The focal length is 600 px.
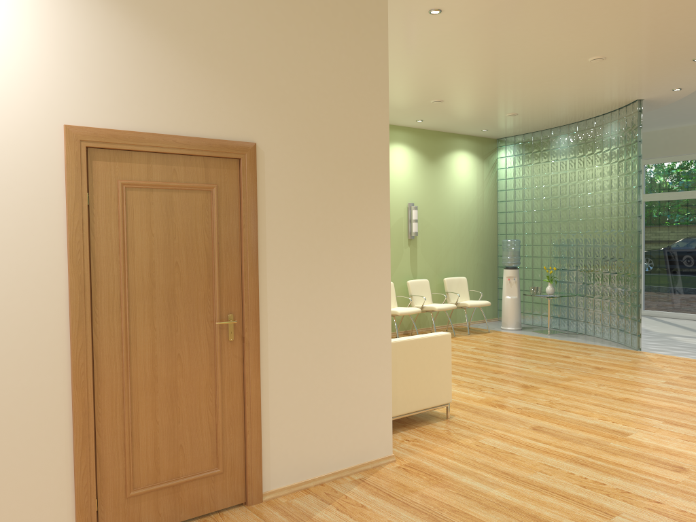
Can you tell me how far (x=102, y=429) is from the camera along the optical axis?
3044 millimetres

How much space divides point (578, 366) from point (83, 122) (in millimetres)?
6193

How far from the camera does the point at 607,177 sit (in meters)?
8.88

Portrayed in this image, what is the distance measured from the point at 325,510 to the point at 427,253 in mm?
6931

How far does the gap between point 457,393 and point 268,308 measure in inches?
120

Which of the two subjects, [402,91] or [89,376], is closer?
[89,376]

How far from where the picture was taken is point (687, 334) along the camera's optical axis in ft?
30.7

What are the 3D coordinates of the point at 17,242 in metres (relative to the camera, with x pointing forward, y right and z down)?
(2.79, -1.53, -0.09)

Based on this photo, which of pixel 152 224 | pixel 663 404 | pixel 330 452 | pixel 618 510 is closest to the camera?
pixel 152 224

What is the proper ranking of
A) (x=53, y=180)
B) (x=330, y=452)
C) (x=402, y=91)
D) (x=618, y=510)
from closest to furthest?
(x=53, y=180), (x=618, y=510), (x=330, y=452), (x=402, y=91)

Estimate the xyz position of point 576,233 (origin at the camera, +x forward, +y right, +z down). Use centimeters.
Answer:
(961, 363, -44)

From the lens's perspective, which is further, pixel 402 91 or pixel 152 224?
pixel 402 91

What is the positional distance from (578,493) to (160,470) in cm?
244

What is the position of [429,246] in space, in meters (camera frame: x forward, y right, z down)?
(10.09, 1.37, -0.24)

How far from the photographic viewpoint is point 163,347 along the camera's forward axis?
3.22m

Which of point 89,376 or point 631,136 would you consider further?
point 631,136

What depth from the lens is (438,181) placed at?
1017cm

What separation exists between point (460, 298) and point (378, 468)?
20.9 ft

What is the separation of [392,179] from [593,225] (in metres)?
3.16

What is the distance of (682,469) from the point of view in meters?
4.00

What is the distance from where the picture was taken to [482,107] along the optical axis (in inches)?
329

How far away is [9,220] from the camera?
2767 mm

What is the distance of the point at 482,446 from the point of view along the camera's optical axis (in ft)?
14.7
